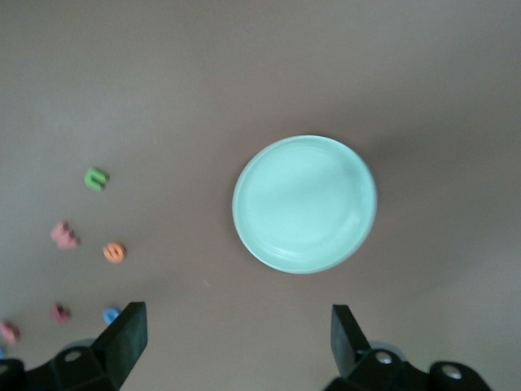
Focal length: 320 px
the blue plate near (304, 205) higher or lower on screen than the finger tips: Higher.
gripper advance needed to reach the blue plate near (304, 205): 29.1cm.
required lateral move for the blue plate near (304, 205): Right.
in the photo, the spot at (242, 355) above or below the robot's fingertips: Below.
